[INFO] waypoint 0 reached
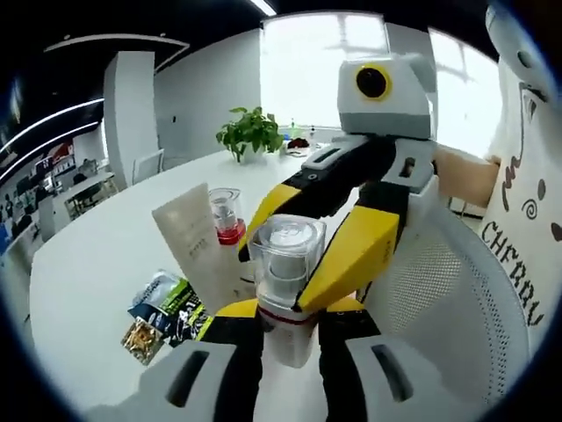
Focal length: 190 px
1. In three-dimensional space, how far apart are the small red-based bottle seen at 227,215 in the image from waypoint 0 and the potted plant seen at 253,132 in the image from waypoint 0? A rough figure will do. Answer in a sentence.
As the crow flies, the small red-based bottle seen at 227,215 in the image from waypoint 0 to the potted plant seen at 253,132 in the image from waypoint 0 is 856 mm.
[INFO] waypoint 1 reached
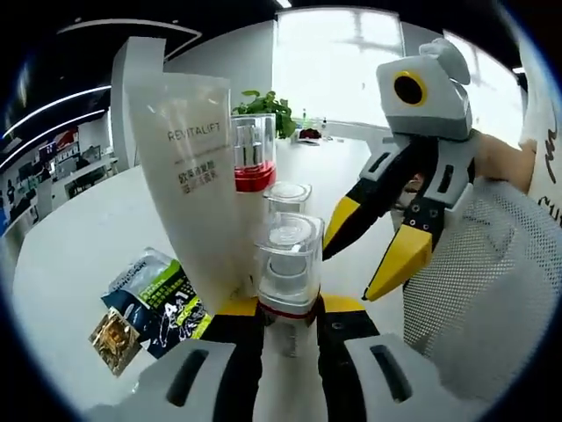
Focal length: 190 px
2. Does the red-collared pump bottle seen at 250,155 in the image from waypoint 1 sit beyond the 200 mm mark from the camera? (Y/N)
N
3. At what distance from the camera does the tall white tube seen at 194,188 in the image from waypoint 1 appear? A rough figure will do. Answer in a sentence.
Seen from the camera, the tall white tube seen at 194,188 in the image from waypoint 1 lies at a depth of 73 mm.
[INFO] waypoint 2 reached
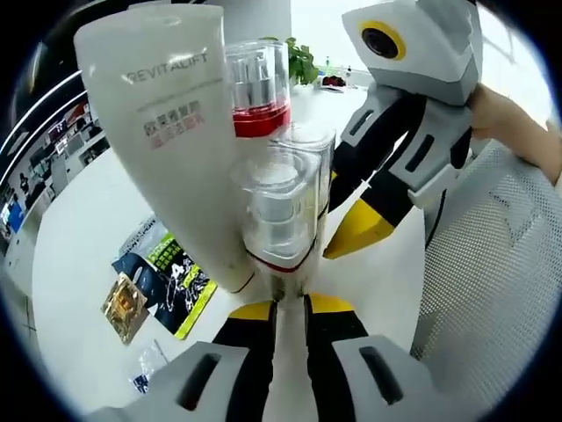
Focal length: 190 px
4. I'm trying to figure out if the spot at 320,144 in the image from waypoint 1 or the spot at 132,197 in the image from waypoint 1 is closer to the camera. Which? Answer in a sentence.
The nearer to the camera, of the spot at 320,144 in the image from waypoint 1 and the spot at 132,197 in the image from waypoint 1, is the spot at 132,197 in the image from waypoint 1.
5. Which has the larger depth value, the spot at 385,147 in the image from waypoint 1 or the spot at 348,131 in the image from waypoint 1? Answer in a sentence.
In terms of distance to the camera, between the spot at 385,147 in the image from waypoint 1 and the spot at 348,131 in the image from waypoint 1 the larger belongs to the spot at 348,131 in the image from waypoint 1.
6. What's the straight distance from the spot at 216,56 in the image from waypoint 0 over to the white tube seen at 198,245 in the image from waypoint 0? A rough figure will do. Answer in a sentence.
The vector from the spot at 216,56 in the image from waypoint 0 to the white tube seen at 198,245 in the image from waypoint 0 has a length of 3246 mm.
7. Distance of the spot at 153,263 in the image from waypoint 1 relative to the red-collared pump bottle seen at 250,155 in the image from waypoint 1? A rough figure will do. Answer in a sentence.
The direct distance between the red-collared pump bottle seen at 250,155 in the image from waypoint 1 and the spot at 153,263 in the image from waypoint 1 works out to 211 mm.
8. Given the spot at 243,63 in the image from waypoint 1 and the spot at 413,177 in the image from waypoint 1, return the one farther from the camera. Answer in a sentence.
Between the spot at 413,177 in the image from waypoint 1 and the spot at 243,63 in the image from waypoint 1, the one that lies farther from the camera is the spot at 243,63 in the image from waypoint 1.
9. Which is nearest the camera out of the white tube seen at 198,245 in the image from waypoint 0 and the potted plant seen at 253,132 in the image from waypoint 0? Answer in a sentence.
Looking at the white tube seen at 198,245 in the image from waypoint 0 and the potted plant seen at 253,132 in the image from waypoint 0, what sits nearer the lens is the white tube.
